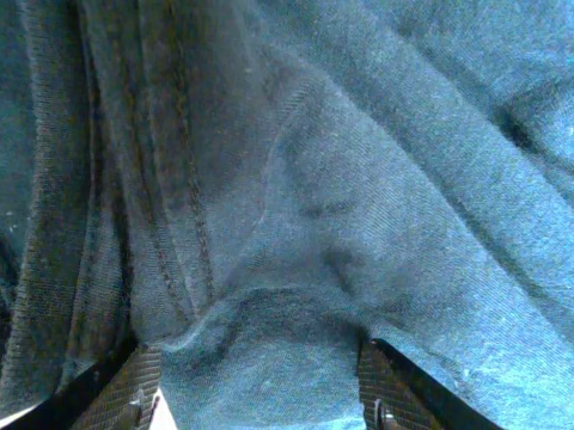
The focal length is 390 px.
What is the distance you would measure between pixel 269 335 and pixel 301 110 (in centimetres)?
5.5

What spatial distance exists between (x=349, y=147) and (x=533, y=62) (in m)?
0.045

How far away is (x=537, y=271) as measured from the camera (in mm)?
97

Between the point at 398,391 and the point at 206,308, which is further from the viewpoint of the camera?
the point at 206,308

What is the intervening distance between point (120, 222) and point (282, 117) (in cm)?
4.4

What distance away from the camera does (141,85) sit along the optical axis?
0.081m

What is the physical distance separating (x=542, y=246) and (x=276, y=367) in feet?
0.233

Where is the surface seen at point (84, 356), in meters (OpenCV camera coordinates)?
(-0.049, 0.034, 0.091)

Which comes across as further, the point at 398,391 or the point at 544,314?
the point at 544,314

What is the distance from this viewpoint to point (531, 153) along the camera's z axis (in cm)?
9.4

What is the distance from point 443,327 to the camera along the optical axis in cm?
9.7

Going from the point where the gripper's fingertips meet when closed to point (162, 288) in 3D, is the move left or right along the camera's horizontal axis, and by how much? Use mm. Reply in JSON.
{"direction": "left", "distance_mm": 23}

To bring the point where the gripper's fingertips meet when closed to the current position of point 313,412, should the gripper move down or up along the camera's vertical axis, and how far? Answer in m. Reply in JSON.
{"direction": "down", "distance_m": 0.019}

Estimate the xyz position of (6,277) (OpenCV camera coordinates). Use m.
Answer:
(-0.066, 0.015, 0.087)

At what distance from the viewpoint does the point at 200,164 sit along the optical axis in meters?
0.085

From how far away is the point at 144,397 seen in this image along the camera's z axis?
8.4 centimetres

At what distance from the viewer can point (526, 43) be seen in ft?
0.284

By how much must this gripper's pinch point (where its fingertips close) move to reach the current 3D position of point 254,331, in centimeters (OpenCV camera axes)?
(-0.1, -0.4, 0.3)

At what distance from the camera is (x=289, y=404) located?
10.3 cm

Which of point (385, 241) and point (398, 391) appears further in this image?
point (385, 241)

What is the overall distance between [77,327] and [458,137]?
0.327ft

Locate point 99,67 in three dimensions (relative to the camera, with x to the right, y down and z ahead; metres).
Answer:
(-0.040, -0.031, 0.079)

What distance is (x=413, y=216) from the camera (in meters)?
0.091

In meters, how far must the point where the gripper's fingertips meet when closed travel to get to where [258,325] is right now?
0.007
